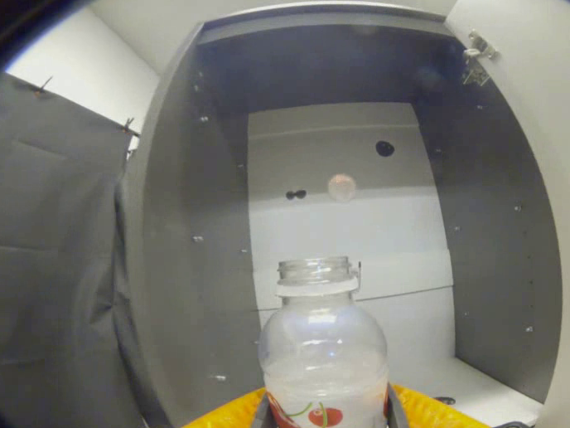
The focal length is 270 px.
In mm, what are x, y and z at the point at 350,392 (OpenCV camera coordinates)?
(22, 75, 75)

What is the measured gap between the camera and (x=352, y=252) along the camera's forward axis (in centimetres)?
36.1

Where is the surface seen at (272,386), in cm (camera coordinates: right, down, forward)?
(-0.8, 7.7, 8.4)

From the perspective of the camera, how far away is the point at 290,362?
8.4 centimetres

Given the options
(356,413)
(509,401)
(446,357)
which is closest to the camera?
(356,413)

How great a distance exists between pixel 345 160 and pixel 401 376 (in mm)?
397

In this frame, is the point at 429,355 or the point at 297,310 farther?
the point at 429,355

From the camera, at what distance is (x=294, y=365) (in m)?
0.083

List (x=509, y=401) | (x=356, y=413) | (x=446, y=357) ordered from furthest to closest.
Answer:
(x=446, y=357)
(x=509, y=401)
(x=356, y=413)

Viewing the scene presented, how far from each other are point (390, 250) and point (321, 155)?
19.6 cm

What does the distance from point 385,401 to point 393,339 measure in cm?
29.4

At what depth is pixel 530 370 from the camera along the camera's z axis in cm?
13.8

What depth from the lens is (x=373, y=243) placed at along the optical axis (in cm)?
36.1

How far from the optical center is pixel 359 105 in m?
0.428

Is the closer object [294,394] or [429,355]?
[294,394]

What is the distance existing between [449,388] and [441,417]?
29.1 centimetres

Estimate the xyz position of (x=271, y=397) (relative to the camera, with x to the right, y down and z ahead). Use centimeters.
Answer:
(-0.9, 8.5, 8.5)

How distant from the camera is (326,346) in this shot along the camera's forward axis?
0.277 ft

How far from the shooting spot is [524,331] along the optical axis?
6.63 inches

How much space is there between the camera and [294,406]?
76 mm

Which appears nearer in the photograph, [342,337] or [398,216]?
[342,337]

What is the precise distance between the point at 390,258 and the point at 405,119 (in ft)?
0.925

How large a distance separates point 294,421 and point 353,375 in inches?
1.37
